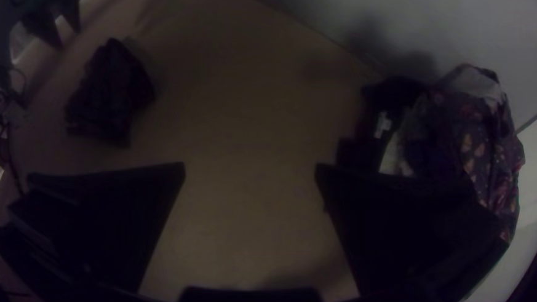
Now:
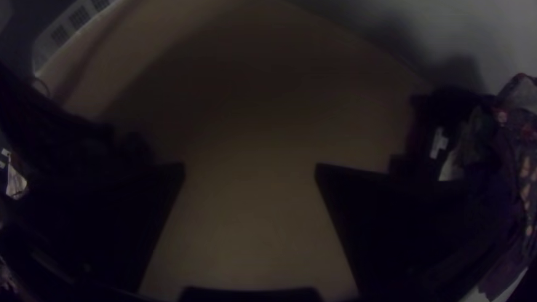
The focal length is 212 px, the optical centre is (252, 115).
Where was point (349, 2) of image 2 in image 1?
[311, 1]
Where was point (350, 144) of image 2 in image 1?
[300, 126]
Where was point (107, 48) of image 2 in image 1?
[84, 37]
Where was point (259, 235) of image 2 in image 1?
[217, 204]
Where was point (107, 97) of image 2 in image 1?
[83, 82]
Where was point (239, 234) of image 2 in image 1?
[200, 203]
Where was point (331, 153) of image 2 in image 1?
[282, 133]
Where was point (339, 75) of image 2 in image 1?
[293, 66]
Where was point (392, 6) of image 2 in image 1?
[351, 6]
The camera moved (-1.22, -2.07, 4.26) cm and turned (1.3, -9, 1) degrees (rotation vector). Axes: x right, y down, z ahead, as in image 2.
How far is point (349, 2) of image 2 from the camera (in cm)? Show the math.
In image 1: (311, 1)
Lens distortion: too large to triangulate
Estimated depth: about 47.1 cm
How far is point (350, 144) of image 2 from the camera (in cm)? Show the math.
In image 1: (300, 126)
Lens distortion: too large to triangulate
Estimated depth: about 30.6 cm
